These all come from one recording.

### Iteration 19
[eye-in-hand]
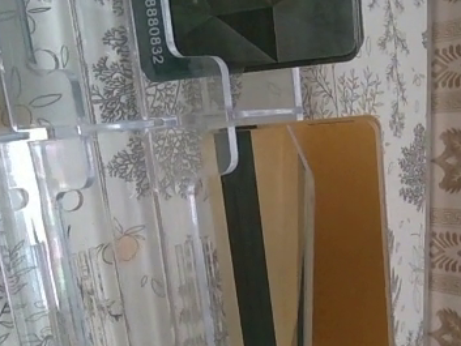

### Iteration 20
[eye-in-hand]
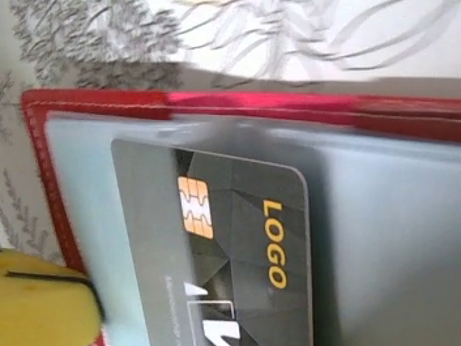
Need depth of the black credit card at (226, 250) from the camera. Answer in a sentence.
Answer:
Seen from the camera, the black credit card at (226, 250) lies at a depth of 93 millimetres.
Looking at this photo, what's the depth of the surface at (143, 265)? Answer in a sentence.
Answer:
The z-distance from the camera to the surface at (143, 265) is 118 millimetres.
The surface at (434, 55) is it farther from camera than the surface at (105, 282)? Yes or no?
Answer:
no
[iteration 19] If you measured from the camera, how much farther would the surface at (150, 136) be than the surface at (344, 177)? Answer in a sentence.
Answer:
The extra depth of the surface at (150, 136) over the surface at (344, 177) is 104 millimetres.
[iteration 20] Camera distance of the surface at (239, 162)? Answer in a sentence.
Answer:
From the lens, the surface at (239, 162) is about 85 millimetres away.
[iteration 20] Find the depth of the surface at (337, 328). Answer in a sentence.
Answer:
The distance from the camera to the surface at (337, 328) is 81 millimetres.
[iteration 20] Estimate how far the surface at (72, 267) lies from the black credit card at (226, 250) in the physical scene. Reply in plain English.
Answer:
Straight-line distance, the black credit card at (226, 250) to the surface at (72, 267): 75 millimetres.
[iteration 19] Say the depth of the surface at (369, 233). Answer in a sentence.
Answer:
Relative to the camera, the surface at (369, 233) sits at a depth of 109 millimetres.
